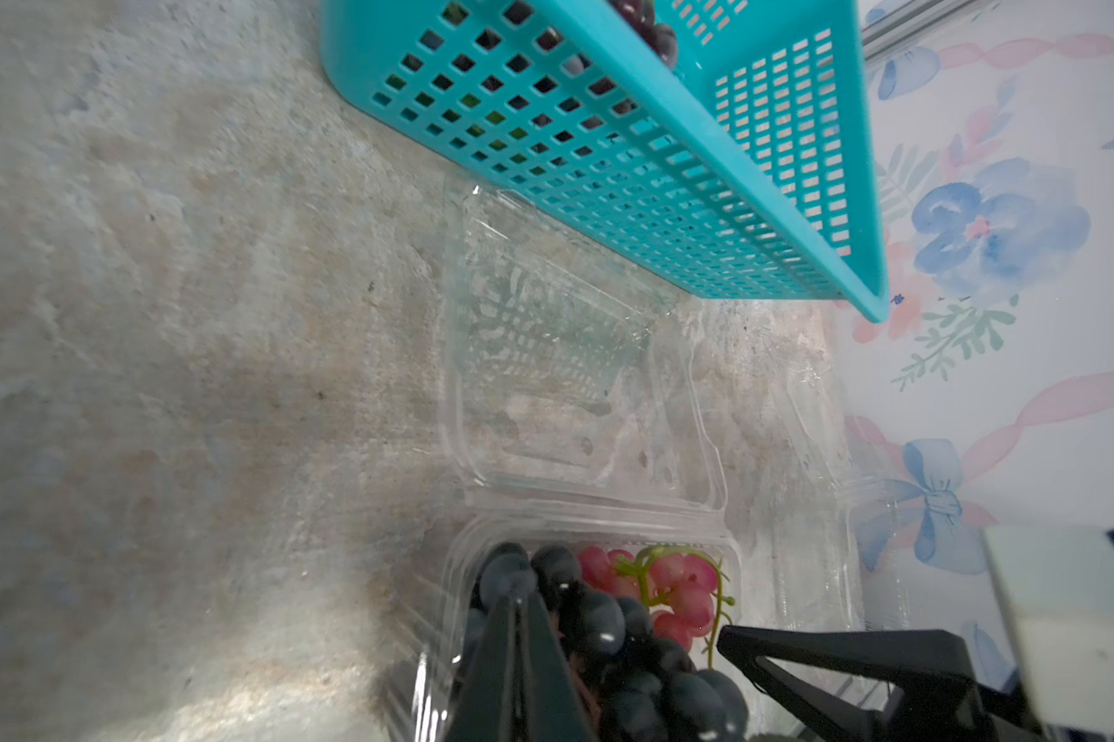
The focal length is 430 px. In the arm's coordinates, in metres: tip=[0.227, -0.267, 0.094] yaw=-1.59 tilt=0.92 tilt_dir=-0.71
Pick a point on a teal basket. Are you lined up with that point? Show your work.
Teal basket: at (716, 158)
Where the gripper would land if lowered vertically: (380, 552)
Error right in the image ≈ 0.052 m
Error up in the image ≈ 0.113 m
Image right, in the arm's axes = (cos(yaw), sin(yaw)) = (cos(-1.59), sin(-1.59)) = (-0.019, -1.000)
Image up, in the arm's axes = (-sin(yaw), cos(yaw)) = (1.000, -0.019)
Move = error right · image right + error up · image up = 0.052 · (-0.019, -1.000) + 0.113 · (1.000, -0.019) = (0.112, -0.054) m
New position = tip + move = (0.227, -0.267) + (0.112, -0.054) = (0.339, -0.321) m
Length of the move = √(0.112² + (-0.054)²) = 0.124 m
Lined up (within 0.02 m)? 0.124 ≥ 0.02, so no
